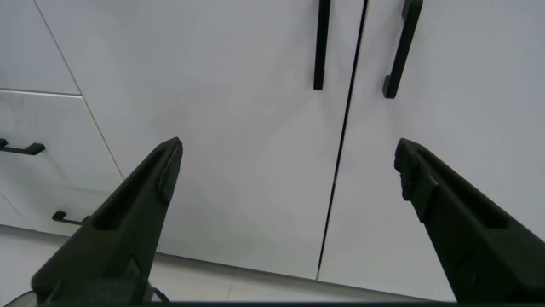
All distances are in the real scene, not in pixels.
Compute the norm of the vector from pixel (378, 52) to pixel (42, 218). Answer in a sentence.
It comes to 93.3 centimeters.
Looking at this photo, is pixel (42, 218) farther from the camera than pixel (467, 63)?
yes
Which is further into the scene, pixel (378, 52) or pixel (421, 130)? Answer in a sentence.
The more distant is pixel (421, 130).
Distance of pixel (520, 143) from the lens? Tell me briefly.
Estimated at 32.2 centimeters.
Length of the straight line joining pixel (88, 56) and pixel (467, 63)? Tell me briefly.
Looks like 45.4 centimeters.
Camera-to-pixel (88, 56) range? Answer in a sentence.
It's roughly 36.6 centimeters from the lens.
